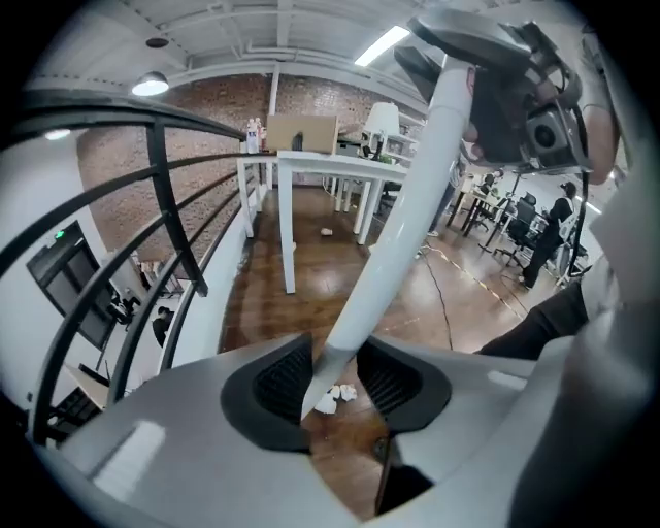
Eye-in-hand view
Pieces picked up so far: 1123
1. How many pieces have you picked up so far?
1123 pieces
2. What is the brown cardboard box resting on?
The cardboard box is on a white table.
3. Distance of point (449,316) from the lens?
about 92.0 cm
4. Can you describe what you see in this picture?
A gripper with black-padded jaws is at a white tube in an office with a wooden floor, white tables, brick walls, a black railing and a few people in the background.
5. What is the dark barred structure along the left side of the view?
A black metal railing.
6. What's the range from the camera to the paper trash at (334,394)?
about 52.3 cm
